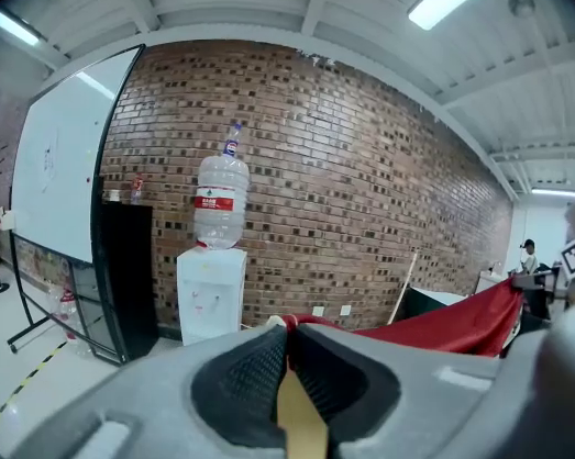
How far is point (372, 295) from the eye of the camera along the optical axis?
4.260 feet

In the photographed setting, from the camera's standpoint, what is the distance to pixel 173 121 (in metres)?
0.914

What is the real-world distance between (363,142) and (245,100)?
2.947ft

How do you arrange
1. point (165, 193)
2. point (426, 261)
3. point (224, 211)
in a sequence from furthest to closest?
point (426, 261)
point (165, 193)
point (224, 211)

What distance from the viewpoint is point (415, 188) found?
1.271 metres

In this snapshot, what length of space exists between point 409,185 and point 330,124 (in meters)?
0.856

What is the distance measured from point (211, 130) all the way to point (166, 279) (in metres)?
1.066

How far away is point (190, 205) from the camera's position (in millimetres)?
994

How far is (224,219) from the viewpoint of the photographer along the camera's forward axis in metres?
0.744

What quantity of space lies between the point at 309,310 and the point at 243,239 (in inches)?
29.35

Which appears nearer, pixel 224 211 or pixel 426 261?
pixel 224 211

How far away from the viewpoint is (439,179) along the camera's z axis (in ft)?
4.346

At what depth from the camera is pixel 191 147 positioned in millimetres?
959

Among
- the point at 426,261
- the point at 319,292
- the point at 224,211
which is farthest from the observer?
the point at 426,261

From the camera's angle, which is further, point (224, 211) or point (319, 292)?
point (319, 292)

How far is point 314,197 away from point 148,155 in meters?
1.183

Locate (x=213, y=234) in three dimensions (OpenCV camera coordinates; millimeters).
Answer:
(-347, 20, 750)

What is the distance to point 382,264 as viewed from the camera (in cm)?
128.0

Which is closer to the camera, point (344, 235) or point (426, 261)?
point (344, 235)

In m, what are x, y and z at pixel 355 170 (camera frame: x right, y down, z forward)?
(0.500, -0.443, 1.159)

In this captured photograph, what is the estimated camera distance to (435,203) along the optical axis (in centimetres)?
133.9

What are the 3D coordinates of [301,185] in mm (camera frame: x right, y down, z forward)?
(95, -300, 1104)

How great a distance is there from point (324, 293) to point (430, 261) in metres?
1.237
